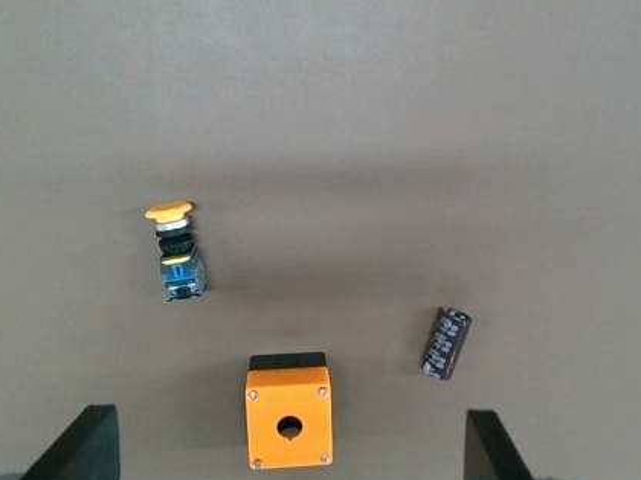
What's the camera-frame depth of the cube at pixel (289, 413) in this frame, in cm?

About 50.2 centimeters.

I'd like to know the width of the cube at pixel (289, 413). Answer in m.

About 0.073 meters.

